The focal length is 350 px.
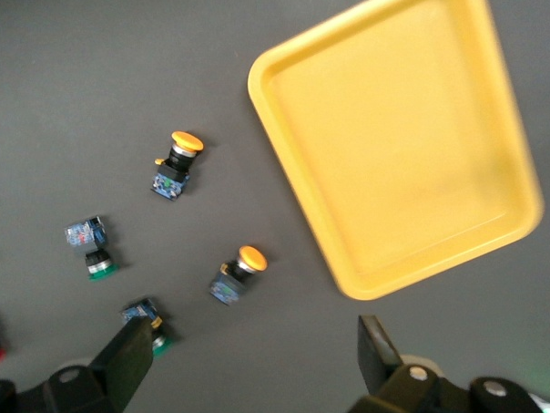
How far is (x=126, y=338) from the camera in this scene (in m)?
0.128

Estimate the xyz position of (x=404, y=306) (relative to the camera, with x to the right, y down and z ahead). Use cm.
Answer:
(18.4, 14.2, 50.0)

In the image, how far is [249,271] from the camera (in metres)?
0.456

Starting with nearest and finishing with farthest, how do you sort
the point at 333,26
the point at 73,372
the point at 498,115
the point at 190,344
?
the point at 73,372
the point at 333,26
the point at 498,115
the point at 190,344

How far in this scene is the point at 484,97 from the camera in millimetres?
411

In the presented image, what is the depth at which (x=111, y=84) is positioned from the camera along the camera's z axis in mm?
411

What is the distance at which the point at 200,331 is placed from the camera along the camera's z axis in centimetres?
51.0

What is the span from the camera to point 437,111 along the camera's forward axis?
0.422m

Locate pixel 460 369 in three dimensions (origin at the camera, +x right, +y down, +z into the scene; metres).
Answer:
(0.280, 0.246, 0.532)

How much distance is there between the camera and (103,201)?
452 mm

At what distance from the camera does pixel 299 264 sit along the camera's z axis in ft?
1.577

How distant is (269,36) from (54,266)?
1.358ft

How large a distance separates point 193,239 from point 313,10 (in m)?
0.313

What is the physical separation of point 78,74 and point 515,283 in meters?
0.630

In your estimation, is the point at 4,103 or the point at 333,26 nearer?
the point at 333,26

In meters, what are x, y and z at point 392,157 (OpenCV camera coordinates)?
(0.145, -0.061, 0.438)

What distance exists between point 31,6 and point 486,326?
2.344 ft

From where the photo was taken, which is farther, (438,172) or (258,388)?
(258,388)

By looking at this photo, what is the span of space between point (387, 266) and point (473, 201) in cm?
13.9

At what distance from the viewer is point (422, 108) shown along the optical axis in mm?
421

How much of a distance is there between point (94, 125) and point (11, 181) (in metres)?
0.137

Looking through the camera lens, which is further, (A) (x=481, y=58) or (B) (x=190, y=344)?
(B) (x=190, y=344)

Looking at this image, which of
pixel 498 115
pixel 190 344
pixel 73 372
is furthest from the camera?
pixel 190 344
